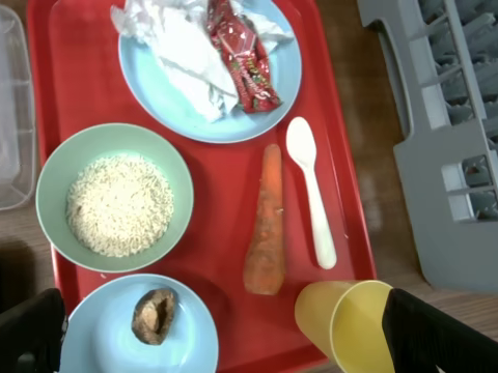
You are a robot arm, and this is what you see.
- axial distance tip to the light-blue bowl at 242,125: 267 mm
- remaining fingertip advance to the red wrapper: 298 mm
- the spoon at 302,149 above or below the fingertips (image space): above
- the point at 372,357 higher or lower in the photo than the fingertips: lower
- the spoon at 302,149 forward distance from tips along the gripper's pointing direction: 264 mm
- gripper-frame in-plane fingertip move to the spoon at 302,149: right by 78 mm; down by 48 mm
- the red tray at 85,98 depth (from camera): 318 mm
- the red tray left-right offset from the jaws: left by 134 mm
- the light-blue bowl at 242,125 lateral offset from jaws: right by 15 mm
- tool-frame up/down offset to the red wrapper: up by 62 mm
